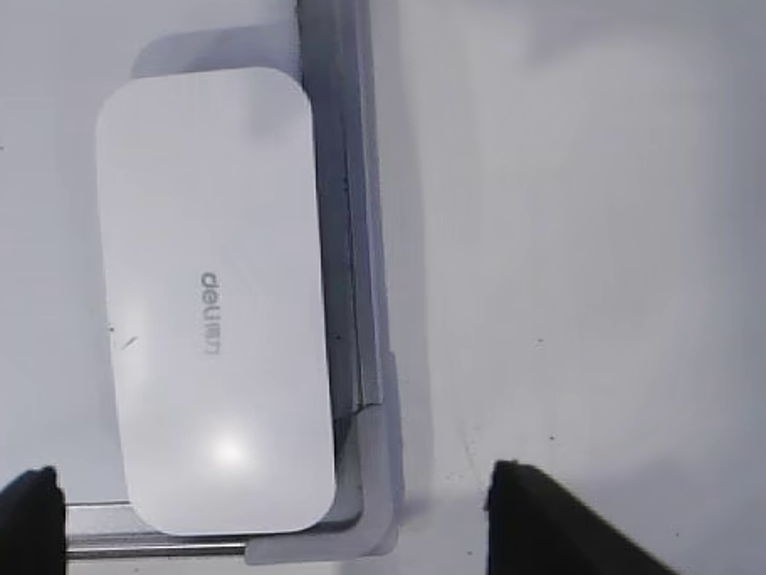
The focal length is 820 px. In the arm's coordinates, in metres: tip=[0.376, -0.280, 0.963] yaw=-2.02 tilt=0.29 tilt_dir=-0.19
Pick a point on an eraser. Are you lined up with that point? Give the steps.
Eraser: pixel (212, 301)
Going straight down, the gripper lands at: (293, 383)
Error right in the image ≈ -0.022 m
Error up in the image ≈ 0.022 m
Image right, in the arm's axes = (cos(yaw), sin(yaw)) = (cos(-2.02), sin(-2.02)) = (-0.434, -0.901)
Image up, in the arm's axes = (-sin(yaw), cos(yaw)) = (0.901, -0.434)
Move = error right × image right + error up × image up = -0.022 × (-0.434, -0.901) + 0.022 × (0.901, -0.434) = (0.029, 0.010) m
New position = tip + move = (0.376, -0.280) + (0.029, 0.010) = (0.405, -0.270) m
Distance to move = √(0.029² + 0.010²) = 0.031 m
Lined up (within 0.02 m)? 0.031 ≥ 0.02, so no
